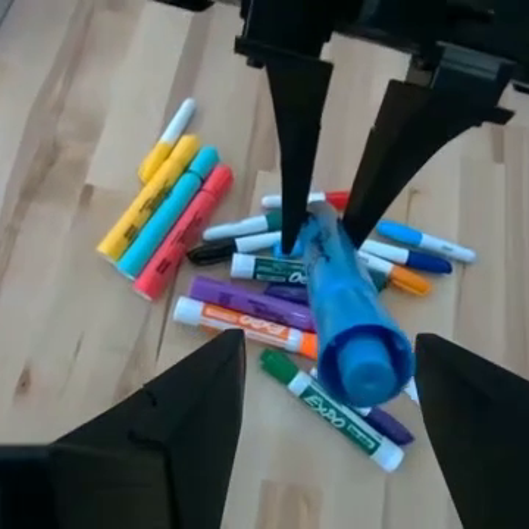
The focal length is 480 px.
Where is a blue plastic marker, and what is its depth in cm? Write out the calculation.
Location: (153, 234)
Opposite edges: (123, 274), (215, 148)
Size in pixels = √((215 − 123)² + (274 − 148)²) = 156 px
Actual size ≈ 12.2 cm
Depth = focal length × actual size / size in pixels = 480 × 12.2 / 156 = 37.5 cm
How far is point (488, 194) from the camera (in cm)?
42.4
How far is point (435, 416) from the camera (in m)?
0.09
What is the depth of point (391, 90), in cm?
18.2
